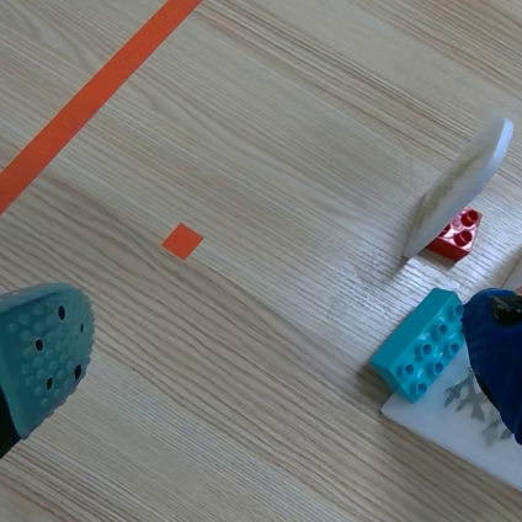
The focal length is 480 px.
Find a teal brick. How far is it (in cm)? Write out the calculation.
Location: (419, 349)
Edges: (388, 386), (461, 301)
Apparent size = sqrt((461 - 388)**2 + (386 - 301)**2) = 112 px
Real size ~ 6.8 cm
Depth = focal length * real size / apparent size = 480 * 6.8 / 112 = 29.1 cm
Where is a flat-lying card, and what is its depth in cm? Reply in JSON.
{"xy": [451, 426], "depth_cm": 26.3}
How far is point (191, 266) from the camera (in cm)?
31.6
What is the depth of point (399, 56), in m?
0.383
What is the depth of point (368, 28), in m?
0.386
